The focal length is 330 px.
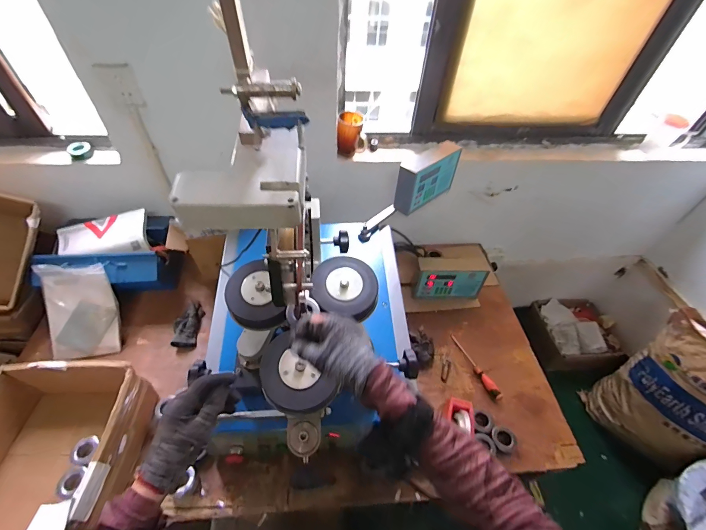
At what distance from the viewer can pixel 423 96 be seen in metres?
0.966

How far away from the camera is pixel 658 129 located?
1.093 meters

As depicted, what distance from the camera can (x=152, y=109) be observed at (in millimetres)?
843

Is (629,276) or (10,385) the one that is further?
(629,276)

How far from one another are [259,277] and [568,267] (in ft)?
5.051

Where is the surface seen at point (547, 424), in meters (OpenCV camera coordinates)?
(0.518, 0.425, 0.896)

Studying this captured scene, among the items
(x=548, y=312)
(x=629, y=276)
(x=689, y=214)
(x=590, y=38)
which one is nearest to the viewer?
(x=590, y=38)

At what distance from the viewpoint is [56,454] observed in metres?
0.805

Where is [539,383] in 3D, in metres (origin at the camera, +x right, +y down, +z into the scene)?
(0.534, 0.339, 0.960)

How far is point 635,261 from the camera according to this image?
1467 mm

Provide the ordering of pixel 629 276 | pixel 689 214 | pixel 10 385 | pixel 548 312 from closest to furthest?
pixel 10 385 → pixel 689 214 → pixel 629 276 → pixel 548 312

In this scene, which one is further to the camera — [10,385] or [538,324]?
[538,324]

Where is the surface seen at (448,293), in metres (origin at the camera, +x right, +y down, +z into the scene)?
(0.323, 0.095, 1.123)

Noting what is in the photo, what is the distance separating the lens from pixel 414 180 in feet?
2.936

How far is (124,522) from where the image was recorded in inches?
13.40

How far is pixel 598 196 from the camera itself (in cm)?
138.2

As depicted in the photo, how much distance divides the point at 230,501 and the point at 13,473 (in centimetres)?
51.0

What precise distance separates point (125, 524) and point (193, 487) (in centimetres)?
49.0

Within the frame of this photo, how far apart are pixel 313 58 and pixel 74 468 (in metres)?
1.113

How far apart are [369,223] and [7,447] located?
1.047 metres

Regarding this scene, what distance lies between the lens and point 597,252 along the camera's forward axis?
1501 mm

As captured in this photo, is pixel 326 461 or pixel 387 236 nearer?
pixel 326 461

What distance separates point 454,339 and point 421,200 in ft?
1.485
